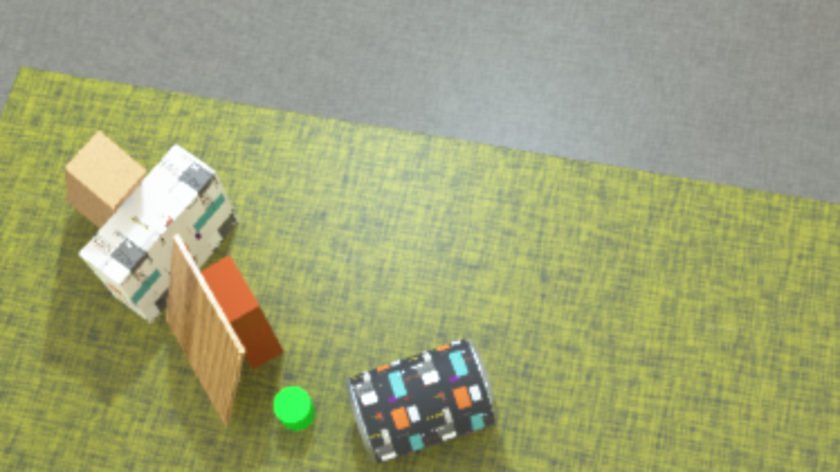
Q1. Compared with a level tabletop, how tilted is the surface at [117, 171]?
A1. roughly 25 degrees

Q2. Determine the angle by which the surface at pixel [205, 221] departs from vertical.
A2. roughly 0 degrees

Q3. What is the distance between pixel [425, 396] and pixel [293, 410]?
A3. roughly 122 millimeters

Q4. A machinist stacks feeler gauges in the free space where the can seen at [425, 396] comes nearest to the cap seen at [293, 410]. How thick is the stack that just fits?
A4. roughly 32 millimeters

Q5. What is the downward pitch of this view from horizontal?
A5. roughly 65 degrees

